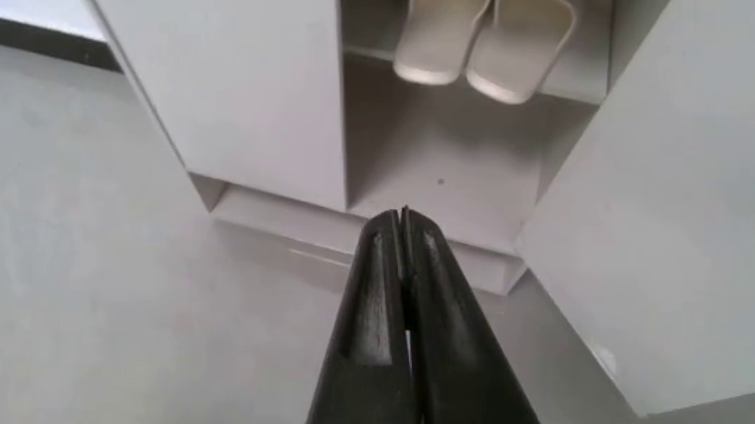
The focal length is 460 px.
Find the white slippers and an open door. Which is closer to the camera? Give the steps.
White slippers: at (489, 42), depth ≈ 52.5 cm
Open door: at (705, 209), depth ≈ 39.4 cm
Compare the depths: 39.4 < 52.5
Closer: open door
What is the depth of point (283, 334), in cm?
81.0
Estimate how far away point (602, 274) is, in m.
0.54
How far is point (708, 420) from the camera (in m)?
0.75
